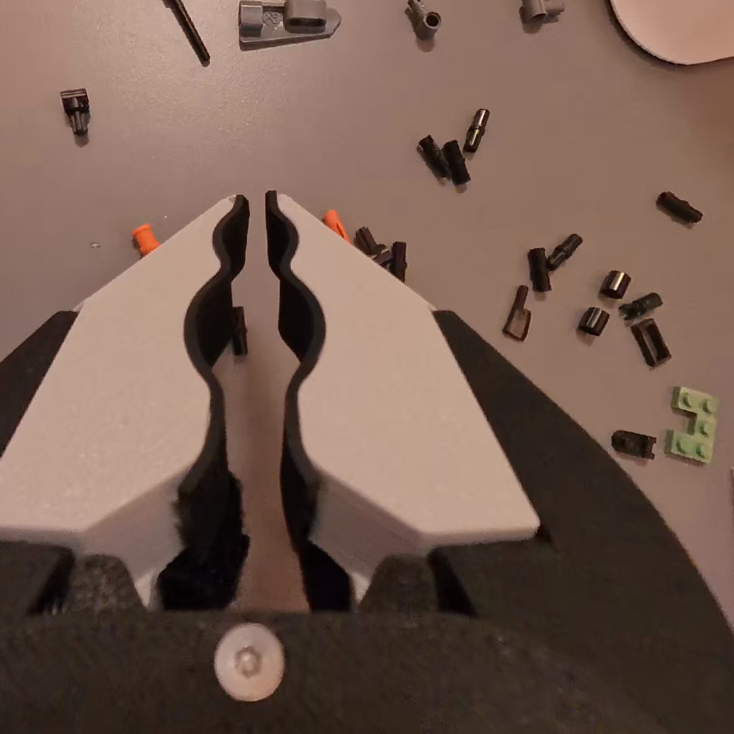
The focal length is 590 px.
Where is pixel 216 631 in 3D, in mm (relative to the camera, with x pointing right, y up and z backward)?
(-14, -22, -55)

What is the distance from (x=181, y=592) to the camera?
0.633ft

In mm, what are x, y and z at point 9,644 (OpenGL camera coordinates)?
(-31, -23, -51)

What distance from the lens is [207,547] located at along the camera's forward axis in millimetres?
185

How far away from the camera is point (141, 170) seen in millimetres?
181

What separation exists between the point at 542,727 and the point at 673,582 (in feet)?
0.080

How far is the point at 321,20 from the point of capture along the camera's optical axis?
19.2 cm

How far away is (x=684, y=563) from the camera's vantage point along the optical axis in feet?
0.240

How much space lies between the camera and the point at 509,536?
7.2cm

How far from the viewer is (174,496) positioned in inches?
2.70

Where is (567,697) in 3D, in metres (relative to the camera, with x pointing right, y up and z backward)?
(0.015, -0.025, -0.057)

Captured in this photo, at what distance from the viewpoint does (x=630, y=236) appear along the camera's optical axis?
0.787 ft

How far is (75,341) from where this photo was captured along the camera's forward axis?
0.082 metres
